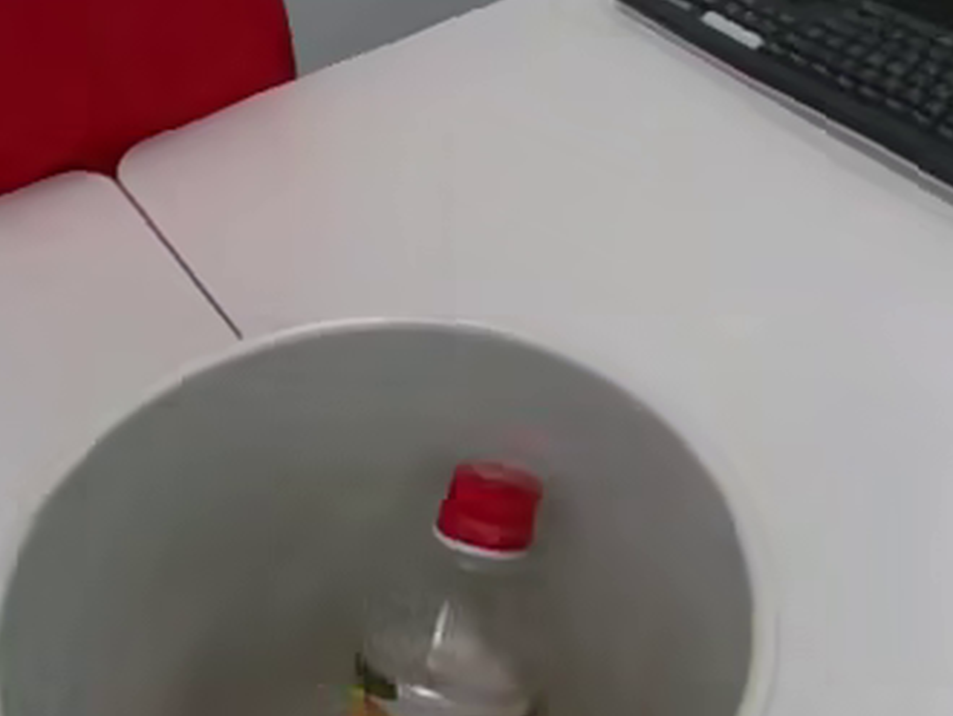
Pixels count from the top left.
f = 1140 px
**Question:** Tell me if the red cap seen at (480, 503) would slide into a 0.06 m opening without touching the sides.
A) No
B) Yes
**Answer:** B

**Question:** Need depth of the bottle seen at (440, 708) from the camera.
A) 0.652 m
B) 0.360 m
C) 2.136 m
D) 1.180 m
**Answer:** B

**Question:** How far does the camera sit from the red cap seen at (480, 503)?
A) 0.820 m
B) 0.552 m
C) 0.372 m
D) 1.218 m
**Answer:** C

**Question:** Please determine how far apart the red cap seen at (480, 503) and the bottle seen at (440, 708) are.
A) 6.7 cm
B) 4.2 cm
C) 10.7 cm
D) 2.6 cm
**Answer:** A

